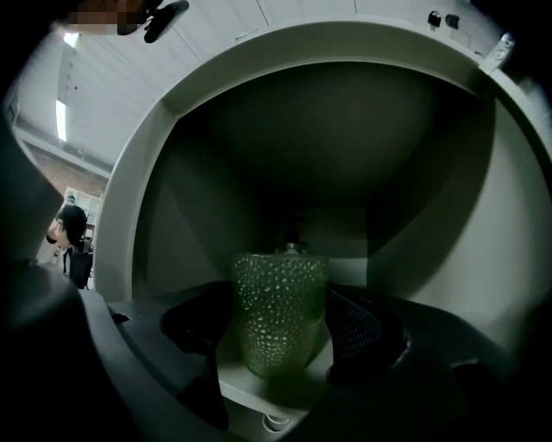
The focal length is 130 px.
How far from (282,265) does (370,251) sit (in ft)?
1.16

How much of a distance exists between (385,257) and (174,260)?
0.36 metres

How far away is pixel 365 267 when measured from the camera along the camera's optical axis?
0.33 m

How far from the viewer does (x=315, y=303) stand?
7.6 centimetres

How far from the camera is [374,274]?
271 mm

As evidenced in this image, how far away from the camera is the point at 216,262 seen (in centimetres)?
17.7

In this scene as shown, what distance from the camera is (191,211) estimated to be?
141 millimetres

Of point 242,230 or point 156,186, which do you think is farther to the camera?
point 242,230

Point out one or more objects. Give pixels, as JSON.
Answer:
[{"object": "white shelf", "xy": [246, 390]}, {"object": "green dimpled glass cup", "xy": [281, 311]}]

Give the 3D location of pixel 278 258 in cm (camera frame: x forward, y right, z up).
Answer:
(7.2, 0.1, -2.1)

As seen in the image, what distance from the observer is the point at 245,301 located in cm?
7.5

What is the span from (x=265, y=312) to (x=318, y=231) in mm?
334

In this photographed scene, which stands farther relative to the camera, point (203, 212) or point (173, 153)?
point (203, 212)

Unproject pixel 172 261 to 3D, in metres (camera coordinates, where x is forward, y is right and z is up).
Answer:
(0.113, -0.110, -0.042)

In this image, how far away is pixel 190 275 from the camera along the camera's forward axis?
0.13 metres

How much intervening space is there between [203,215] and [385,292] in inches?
14.30

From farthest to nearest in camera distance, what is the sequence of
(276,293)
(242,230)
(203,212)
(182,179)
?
(242,230) > (203,212) > (182,179) > (276,293)

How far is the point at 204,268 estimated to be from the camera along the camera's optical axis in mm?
155
